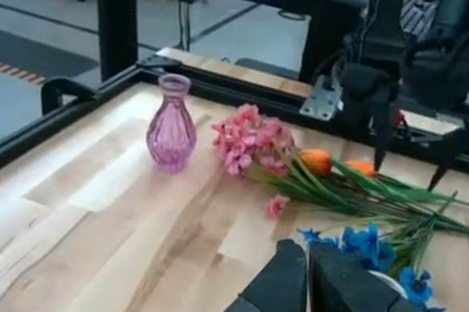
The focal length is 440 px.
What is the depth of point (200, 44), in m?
3.403
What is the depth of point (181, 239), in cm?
45.1
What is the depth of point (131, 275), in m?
0.403
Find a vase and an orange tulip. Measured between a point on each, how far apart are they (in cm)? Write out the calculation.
Vase: pixel (170, 138), depth: about 52.4 cm
Orange tulip: pixel (315, 157), depth: about 54.8 cm
Offset across the image: about 17.8 cm
Depth offset = 54.8 - 52.4 = 2.4 cm
Total distance = sqrt(offset across the image^2 + depth offset^2) = sqrt(17.8^2 + 2.4^2) = 18.0 cm
